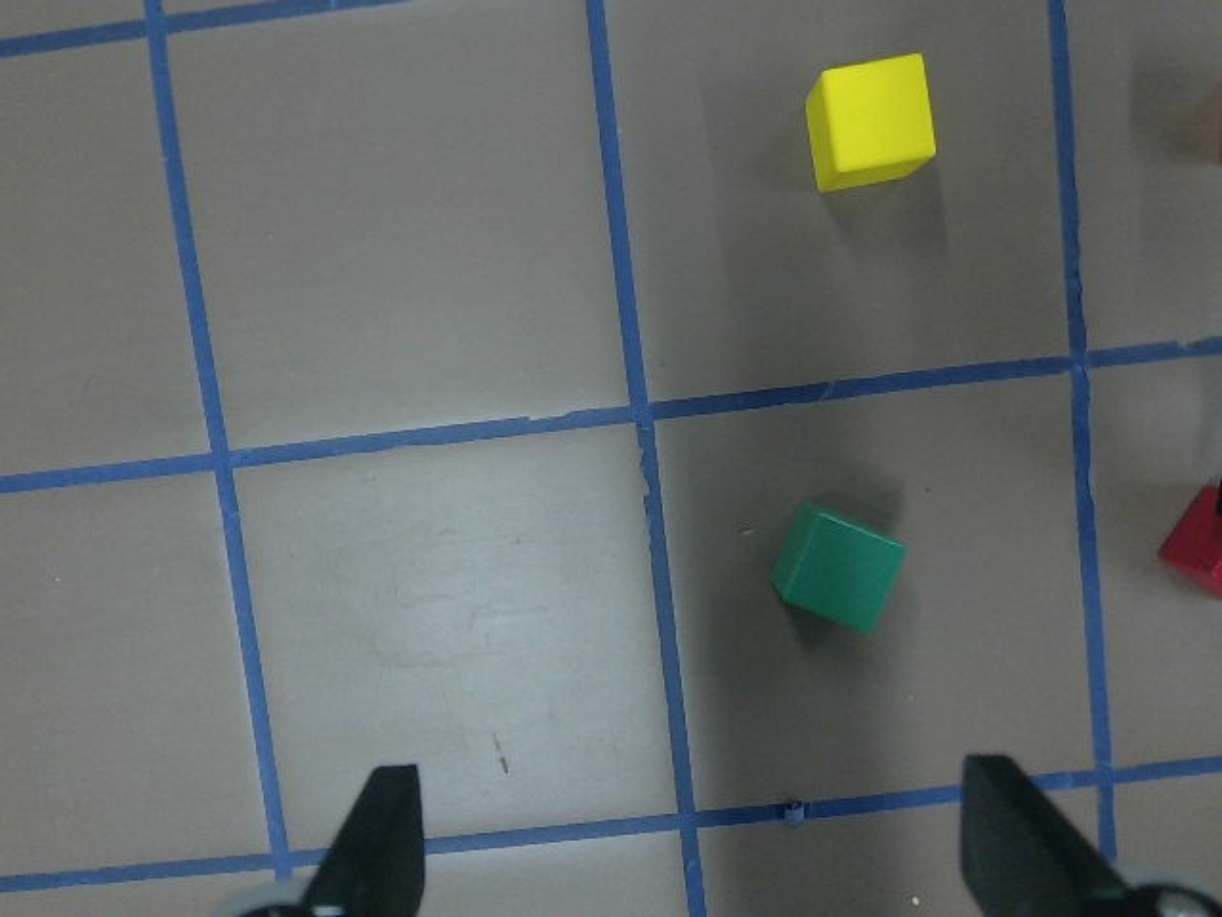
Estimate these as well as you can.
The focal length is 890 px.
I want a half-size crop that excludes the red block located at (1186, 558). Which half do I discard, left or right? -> right
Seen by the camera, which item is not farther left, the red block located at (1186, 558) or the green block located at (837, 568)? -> the red block
